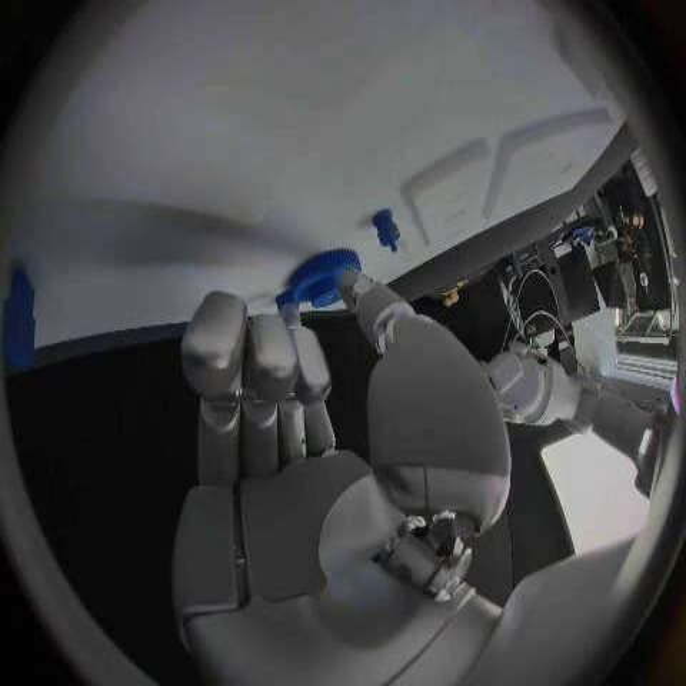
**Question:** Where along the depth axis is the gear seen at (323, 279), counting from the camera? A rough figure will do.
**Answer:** 6 in from the camera.

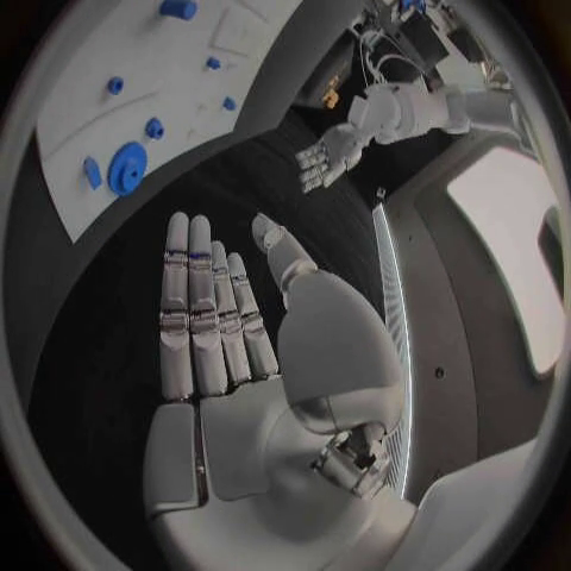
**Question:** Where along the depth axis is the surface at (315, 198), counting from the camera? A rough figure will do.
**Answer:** 55 in from the camera.

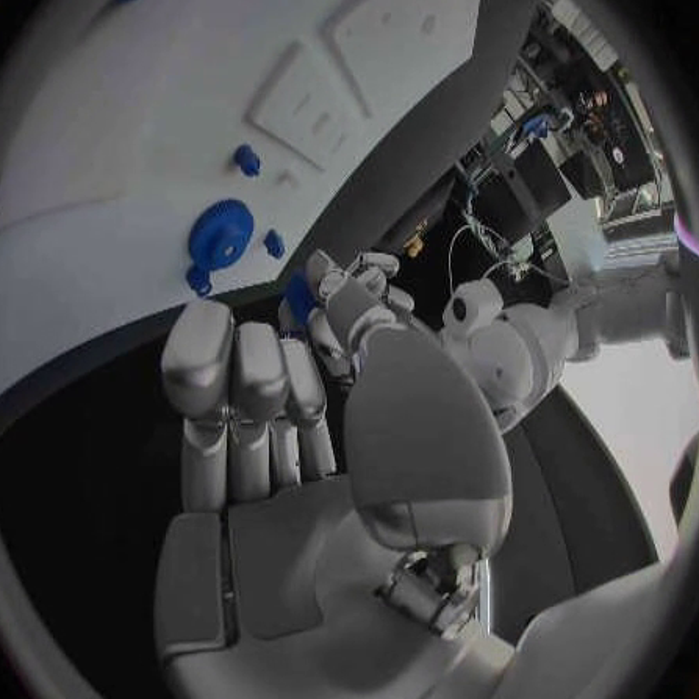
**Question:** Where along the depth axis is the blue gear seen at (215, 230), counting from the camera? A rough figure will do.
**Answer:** 5 in from the camera.

